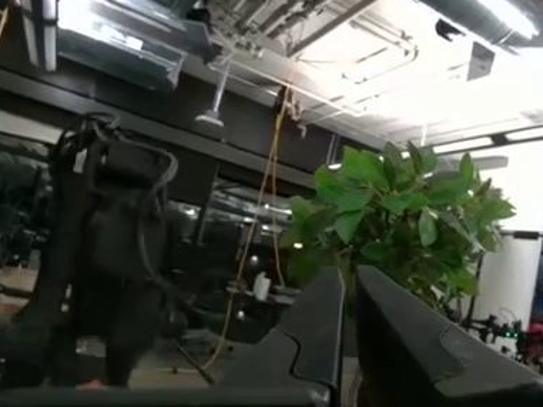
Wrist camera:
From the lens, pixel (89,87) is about 4.958 m away.
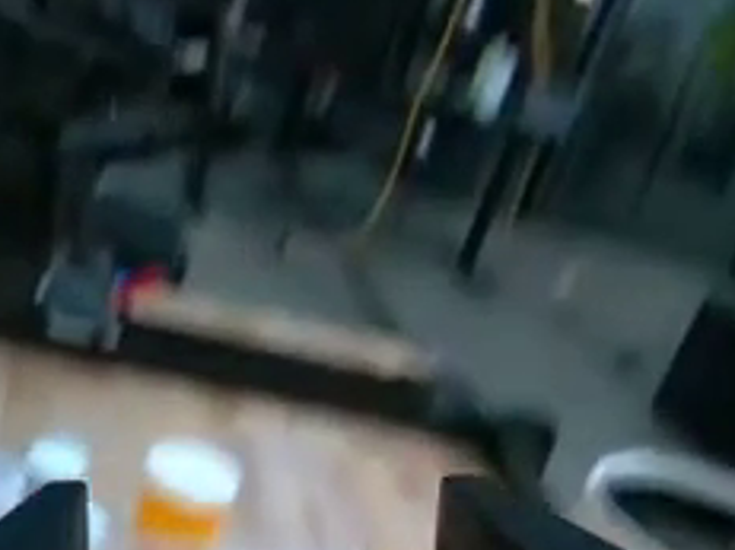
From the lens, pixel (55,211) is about 0.666 m away.
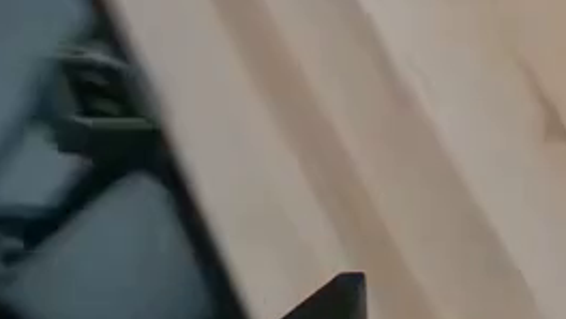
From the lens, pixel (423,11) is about 0.286 m away.
